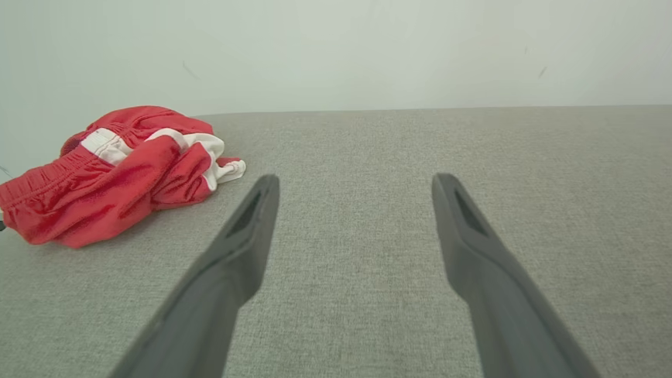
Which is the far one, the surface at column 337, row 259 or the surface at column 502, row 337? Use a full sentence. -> Out of the surface at column 337, row 259 and the surface at column 502, row 337, the one further from the camera is the surface at column 337, row 259.
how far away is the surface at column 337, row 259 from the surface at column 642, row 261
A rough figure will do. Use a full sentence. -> The straight-line distance between the surface at column 642, row 261 and the surface at column 337, row 259 is 192 mm.
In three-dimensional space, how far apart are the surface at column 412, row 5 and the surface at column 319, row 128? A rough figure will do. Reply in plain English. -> Straight-line distance, the surface at column 412, row 5 to the surface at column 319, row 128: 272 mm.
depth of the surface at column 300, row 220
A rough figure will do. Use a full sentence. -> From the viewpoint of this photo, the surface at column 300, row 220 is 285 mm away.
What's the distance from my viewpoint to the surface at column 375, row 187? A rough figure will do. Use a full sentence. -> The surface at column 375, row 187 sits 308 mm from the camera.
